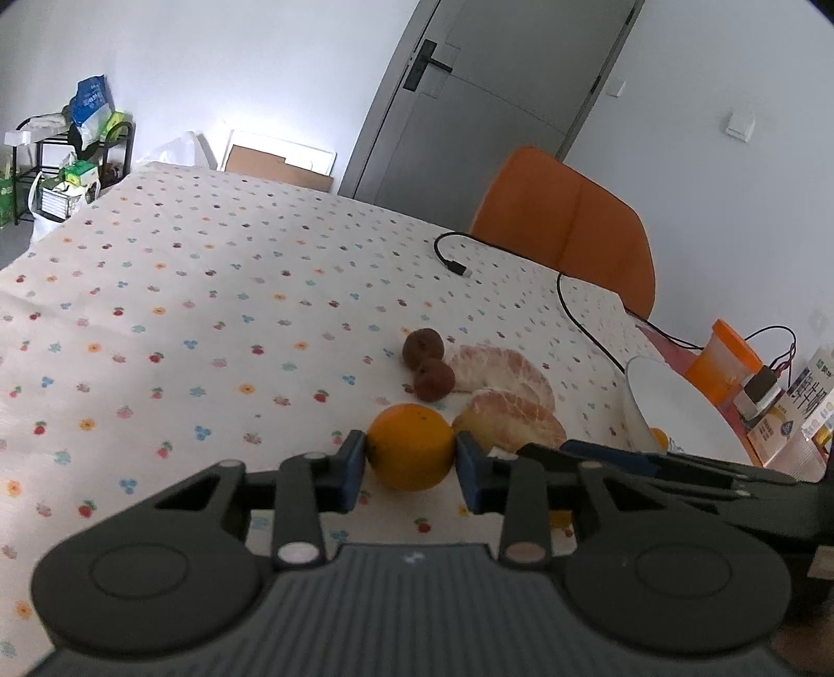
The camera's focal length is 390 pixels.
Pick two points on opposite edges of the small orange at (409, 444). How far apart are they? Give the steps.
Actual span ≈ 3.4 cm
Edge pixels: (408, 403), (411, 491)
Apparent span = √((411 − 408)² + (491 − 403)²) = 88 px
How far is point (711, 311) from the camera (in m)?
0.83
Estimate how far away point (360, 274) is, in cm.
30.3
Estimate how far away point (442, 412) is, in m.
0.22
